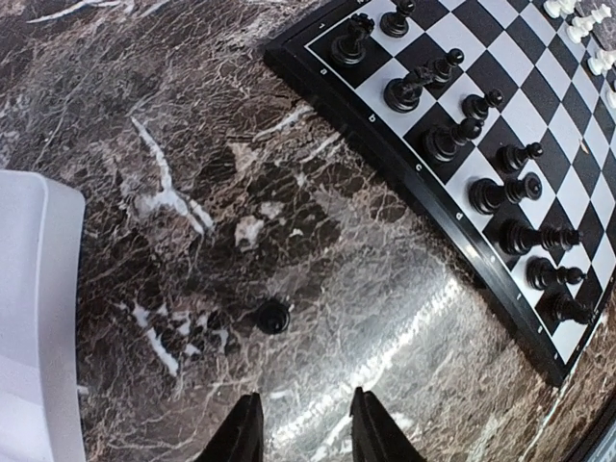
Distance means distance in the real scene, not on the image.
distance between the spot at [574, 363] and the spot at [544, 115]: 172 millimetres
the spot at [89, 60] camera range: 141 millimetres
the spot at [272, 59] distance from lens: 146 millimetres
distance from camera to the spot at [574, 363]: 164 millimetres
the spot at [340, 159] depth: 159 millimetres
